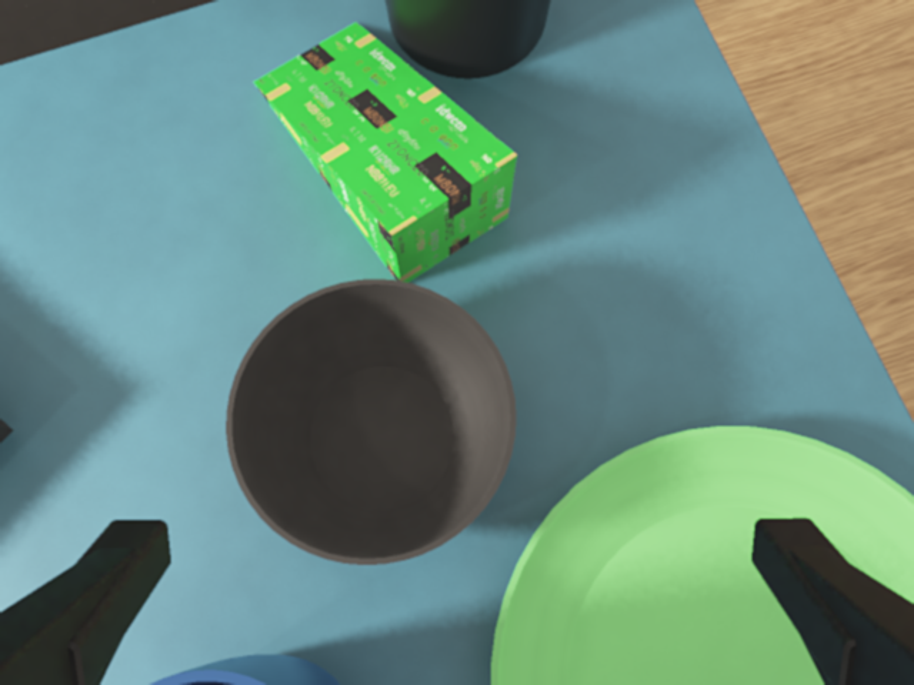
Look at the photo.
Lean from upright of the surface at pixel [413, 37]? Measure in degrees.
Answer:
2°
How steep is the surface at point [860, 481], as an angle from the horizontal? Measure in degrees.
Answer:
33°
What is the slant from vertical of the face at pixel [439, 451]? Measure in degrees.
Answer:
90°
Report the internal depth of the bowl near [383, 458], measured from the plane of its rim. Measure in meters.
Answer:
0.054 meters
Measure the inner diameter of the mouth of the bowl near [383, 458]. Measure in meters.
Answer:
0.118 meters
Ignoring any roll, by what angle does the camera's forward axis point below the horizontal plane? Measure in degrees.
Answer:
74°
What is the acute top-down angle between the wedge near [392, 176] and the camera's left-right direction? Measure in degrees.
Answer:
55°
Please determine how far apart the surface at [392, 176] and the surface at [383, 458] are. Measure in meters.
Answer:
0.134 meters
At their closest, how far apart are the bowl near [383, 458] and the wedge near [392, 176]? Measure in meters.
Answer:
0.018 meters
